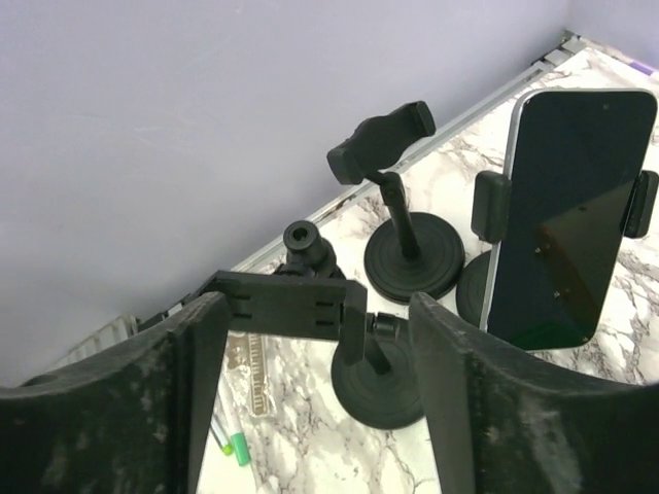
Which half of the photo, left or right, would you crop off to keep the dark phone? Return JSON.
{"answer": "left"}

If the dark phone gets towed away from the middle of the image, which side goes last, right or left? Return JSON.
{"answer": "left"}

